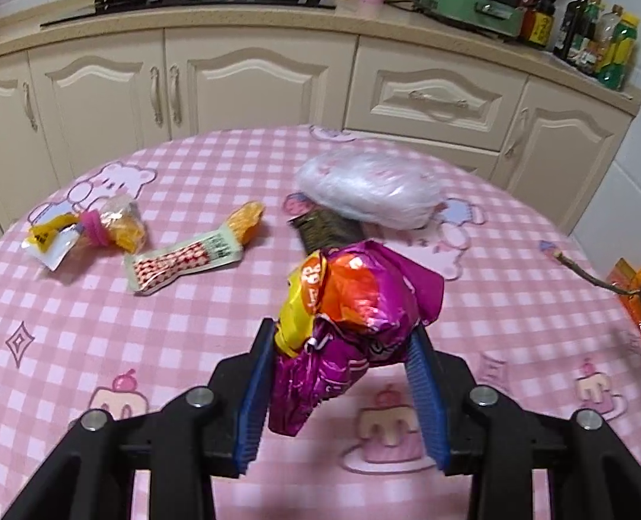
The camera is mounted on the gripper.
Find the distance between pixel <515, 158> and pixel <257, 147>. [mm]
It comes to 749mm.
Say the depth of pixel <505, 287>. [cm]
Close to 25.2cm.
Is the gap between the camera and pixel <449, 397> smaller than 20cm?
Yes
